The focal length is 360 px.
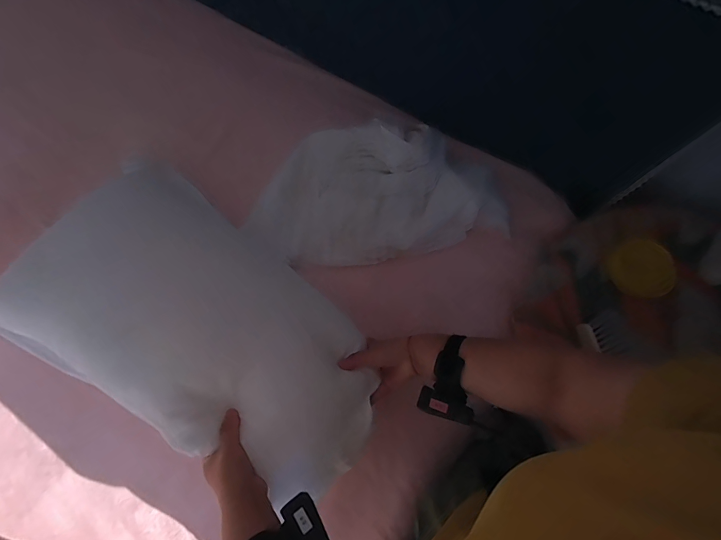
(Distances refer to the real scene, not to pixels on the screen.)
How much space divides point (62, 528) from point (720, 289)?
49.96 inches

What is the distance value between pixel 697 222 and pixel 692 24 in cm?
36.8

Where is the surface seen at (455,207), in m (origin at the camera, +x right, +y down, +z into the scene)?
(0.179, -0.119, 0.675)

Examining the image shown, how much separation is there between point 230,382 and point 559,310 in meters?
0.584

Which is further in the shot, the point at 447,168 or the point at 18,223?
the point at 18,223

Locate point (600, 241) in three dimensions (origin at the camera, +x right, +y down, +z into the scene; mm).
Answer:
(501, -60, 746)

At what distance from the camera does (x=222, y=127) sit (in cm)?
75.5

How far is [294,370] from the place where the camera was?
1.676 ft

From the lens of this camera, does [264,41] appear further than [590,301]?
Yes

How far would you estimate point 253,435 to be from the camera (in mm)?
490

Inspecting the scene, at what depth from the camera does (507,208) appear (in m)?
0.709

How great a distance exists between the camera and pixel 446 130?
946 mm

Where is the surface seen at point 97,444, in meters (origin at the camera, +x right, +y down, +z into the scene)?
(-0.463, 0.308, 0.628)

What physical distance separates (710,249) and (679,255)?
0.046 metres

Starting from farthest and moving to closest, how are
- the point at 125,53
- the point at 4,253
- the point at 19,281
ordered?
the point at 125,53
the point at 4,253
the point at 19,281

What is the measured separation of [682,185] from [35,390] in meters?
1.250

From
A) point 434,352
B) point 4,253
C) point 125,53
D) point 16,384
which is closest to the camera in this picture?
point 434,352

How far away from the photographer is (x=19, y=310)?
573mm

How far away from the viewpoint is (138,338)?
606 mm

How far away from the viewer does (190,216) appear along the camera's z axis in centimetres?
72.2

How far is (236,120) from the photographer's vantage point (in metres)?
0.768

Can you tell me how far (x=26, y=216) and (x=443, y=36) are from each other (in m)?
0.958

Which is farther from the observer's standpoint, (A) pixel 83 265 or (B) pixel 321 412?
(A) pixel 83 265
